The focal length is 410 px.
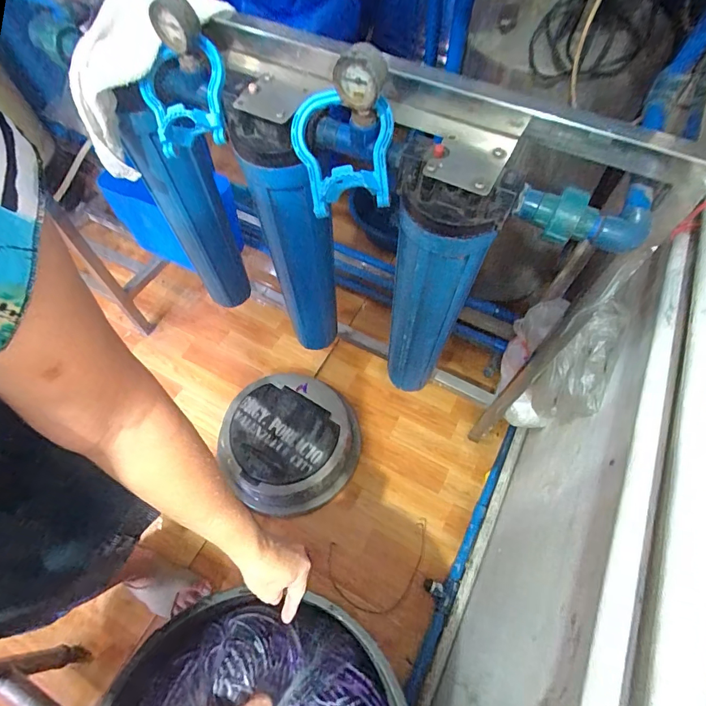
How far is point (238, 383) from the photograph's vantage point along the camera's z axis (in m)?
1.294

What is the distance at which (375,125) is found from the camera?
0.457 meters

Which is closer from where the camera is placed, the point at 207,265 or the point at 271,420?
the point at 207,265

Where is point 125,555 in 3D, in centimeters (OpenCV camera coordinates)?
(-41.3, 36.7, 74.1)

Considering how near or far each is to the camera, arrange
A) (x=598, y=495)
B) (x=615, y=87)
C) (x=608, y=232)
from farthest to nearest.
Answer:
1. (x=615, y=87)
2. (x=598, y=495)
3. (x=608, y=232)

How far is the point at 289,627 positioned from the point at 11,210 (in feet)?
1.901

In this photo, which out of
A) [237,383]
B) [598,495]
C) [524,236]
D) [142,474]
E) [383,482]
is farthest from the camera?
[237,383]

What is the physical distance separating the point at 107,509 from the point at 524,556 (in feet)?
2.328

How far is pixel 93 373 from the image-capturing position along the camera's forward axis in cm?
27.1

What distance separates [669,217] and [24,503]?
80.4 centimetres

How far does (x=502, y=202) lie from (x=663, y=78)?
14.62 inches

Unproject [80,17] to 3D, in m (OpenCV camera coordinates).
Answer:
(-0.433, -0.533, 0.649)

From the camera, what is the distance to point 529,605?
636mm

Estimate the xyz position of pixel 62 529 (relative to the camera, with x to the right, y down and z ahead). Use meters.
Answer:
(-0.389, 0.236, 0.547)

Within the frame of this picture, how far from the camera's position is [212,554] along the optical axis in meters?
1.035

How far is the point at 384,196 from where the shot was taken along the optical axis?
0.472 metres

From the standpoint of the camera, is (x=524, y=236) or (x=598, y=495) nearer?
(x=598, y=495)

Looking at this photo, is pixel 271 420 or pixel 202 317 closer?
pixel 271 420

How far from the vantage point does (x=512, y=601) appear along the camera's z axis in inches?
27.23

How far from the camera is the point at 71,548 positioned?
22.77 inches

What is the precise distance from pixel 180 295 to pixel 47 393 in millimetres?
1312

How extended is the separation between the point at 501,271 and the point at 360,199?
0.561 metres

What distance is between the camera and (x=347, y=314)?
4.913ft
